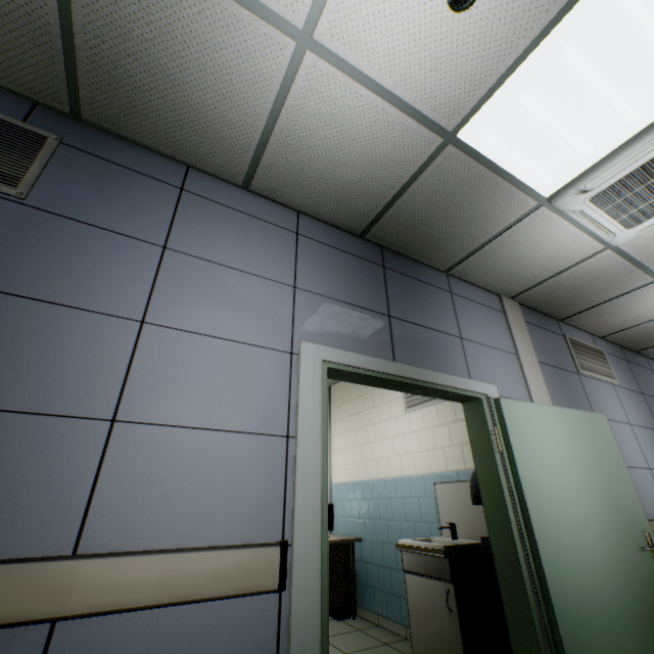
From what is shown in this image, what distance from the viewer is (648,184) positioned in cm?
227

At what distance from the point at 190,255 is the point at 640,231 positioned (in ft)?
11.3

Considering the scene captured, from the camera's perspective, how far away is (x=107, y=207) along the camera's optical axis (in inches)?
71.0

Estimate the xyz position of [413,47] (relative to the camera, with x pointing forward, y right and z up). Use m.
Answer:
(1.62, 0.43, 1.39)

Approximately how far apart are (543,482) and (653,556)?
1.16m

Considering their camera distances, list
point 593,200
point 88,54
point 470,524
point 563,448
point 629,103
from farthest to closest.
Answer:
point 470,524, point 563,448, point 593,200, point 629,103, point 88,54

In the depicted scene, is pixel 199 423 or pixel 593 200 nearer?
pixel 199 423

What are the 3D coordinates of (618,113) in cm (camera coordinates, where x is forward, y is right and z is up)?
(191, 170, 124)

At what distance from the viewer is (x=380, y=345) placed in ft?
7.85

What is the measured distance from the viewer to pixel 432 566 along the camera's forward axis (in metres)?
2.82

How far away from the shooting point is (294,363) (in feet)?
6.48

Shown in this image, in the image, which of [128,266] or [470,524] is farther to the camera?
[470,524]

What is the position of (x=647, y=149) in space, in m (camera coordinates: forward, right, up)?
(2.04, 2.00, 1.11)

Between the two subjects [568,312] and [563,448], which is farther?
[568,312]

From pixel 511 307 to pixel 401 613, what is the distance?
3.67m

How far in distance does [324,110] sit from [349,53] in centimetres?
30

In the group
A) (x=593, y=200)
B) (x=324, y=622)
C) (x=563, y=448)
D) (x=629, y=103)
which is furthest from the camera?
(x=563, y=448)

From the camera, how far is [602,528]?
8.21ft

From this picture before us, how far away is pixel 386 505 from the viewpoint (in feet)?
14.1

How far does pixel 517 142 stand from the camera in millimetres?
2055

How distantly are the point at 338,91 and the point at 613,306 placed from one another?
3.95m

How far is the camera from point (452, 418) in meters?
3.71

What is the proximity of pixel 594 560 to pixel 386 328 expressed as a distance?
2.21 meters
